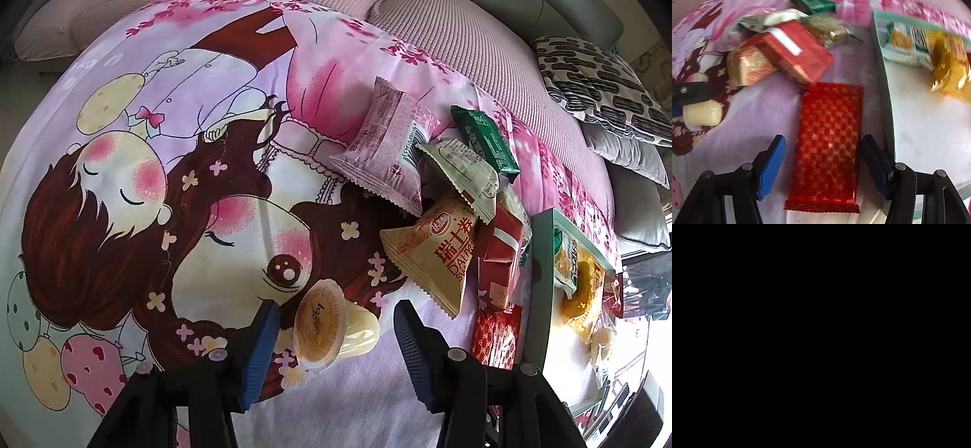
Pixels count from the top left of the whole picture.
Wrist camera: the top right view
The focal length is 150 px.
How wide is the flat red patterned pack located at (830, 121), so I know how far to open the claw? Answer in a sentence. -> The width across the flat red patterned pack located at (830, 121) works out to 5.2 centimetres.
Could you check which is nearer to the camera, the cracker pack located at (830, 31) or the red box-like pack located at (798, 53)? Answer in a sentence. -> Out of the cracker pack located at (830, 31) and the red box-like pack located at (798, 53), closest to the camera is the red box-like pack.
